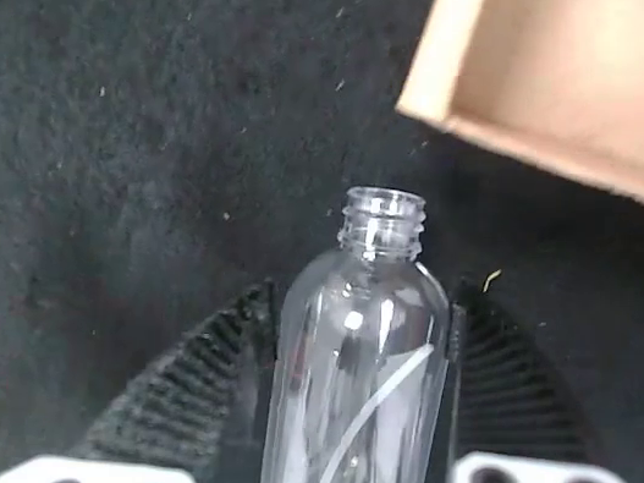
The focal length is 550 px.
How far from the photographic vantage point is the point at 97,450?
0.288 ft

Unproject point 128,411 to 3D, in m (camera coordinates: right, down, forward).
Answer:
(-0.032, 0.028, 0.095)

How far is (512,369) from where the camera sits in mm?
104

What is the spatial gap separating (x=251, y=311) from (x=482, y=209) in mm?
66

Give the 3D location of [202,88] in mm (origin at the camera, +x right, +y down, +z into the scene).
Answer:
(-32, -40, 147)

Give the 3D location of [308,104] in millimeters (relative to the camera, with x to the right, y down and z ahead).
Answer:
(-4, -36, 144)

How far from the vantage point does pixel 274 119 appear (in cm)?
14.6

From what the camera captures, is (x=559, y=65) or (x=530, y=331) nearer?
(x=559, y=65)

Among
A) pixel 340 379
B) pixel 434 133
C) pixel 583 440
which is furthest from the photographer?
pixel 434 133

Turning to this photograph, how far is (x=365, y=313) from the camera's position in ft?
0.394

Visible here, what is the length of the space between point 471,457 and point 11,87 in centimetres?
14.8

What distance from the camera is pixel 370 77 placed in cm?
14.0

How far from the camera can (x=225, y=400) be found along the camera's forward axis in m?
0.099

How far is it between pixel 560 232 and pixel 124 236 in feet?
0.396

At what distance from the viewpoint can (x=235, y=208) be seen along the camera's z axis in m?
0.155

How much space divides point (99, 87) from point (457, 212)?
4.01 inches

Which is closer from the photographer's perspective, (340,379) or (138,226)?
(340,379)

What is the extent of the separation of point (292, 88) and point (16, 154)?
0.082m

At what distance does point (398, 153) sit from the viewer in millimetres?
145

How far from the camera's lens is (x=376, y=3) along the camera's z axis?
0.443ft

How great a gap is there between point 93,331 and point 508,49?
14.3 centimetres

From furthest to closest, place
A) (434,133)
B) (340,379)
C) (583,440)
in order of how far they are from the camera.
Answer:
(434,133), (340,379), (583,440)
